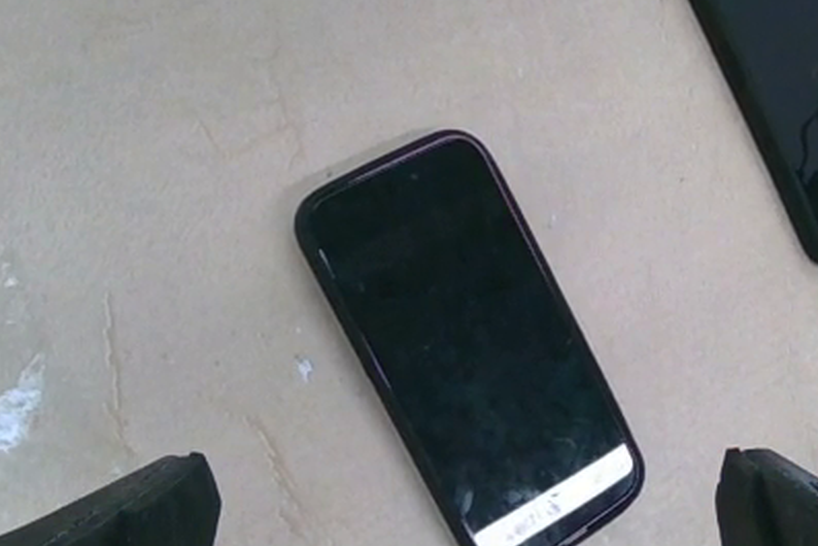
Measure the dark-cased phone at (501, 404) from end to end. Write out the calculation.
Real size ≈ 15.2 cm
Opposite edges: (374, 160), (574, 545)
Size in the image = √((574 - 374)² + (545 - 160)²) = 434 px
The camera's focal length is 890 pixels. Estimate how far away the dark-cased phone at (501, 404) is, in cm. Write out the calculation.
Depth = focal length × real size / size in the image = 890 × 15.2 / 434 = 31.2 cm
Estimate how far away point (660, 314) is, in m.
0.352
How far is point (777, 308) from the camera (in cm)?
37.5
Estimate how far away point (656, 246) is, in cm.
35.4
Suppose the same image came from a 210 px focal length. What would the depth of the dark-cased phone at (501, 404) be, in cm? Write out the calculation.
Depth = focal length × real size / size in the image = 210 × 15.2 / 434 = 7.4 cm
